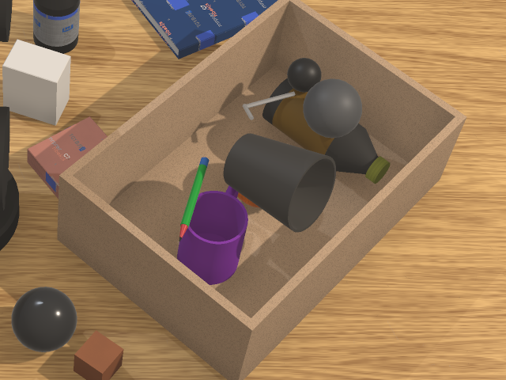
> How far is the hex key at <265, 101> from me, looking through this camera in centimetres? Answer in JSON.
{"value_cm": 151}
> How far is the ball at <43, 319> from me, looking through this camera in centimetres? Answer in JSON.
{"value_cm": 131}
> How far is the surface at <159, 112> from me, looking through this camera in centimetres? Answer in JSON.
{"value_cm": 142}
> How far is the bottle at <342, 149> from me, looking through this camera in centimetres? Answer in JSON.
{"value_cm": 150}
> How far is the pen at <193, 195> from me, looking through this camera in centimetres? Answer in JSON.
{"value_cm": 138}
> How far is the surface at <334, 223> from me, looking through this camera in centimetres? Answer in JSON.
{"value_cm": 150}
